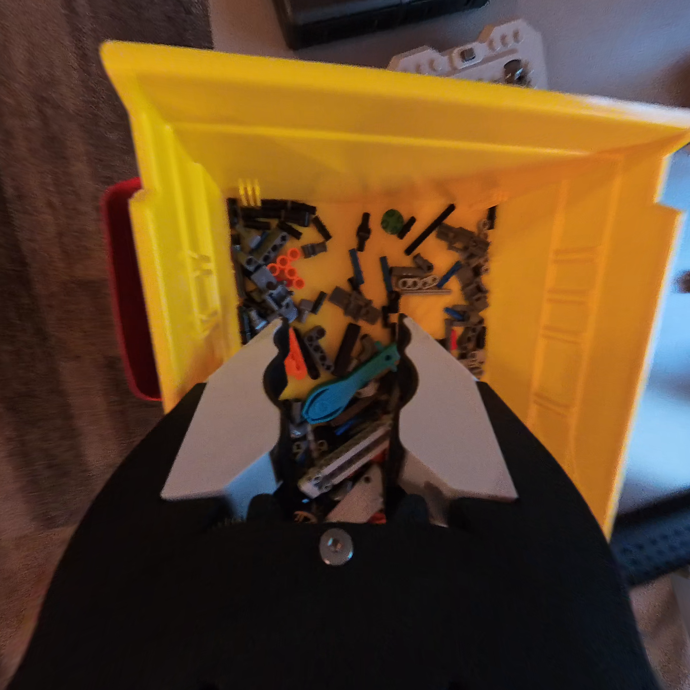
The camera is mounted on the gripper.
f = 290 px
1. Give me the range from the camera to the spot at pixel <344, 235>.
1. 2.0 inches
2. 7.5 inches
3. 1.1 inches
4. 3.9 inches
2
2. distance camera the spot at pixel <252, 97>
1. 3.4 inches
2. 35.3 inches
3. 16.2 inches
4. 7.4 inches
1
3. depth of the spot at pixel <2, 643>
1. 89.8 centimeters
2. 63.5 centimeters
1
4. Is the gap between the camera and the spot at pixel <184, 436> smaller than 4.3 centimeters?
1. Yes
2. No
2
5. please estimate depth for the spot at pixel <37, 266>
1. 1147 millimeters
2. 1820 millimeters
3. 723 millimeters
3
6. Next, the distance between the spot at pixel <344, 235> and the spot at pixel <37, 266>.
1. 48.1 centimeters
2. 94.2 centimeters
2
